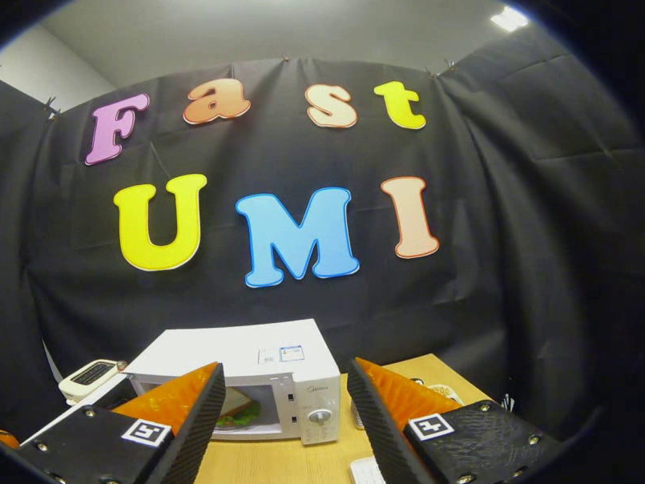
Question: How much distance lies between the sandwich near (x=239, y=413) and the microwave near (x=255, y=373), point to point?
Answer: 21.3 centimeters

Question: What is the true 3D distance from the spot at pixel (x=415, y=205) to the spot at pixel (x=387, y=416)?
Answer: 83.1 centimeters

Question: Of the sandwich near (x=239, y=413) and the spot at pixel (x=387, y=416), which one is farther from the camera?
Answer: the sandwich near (x=239, y=413)

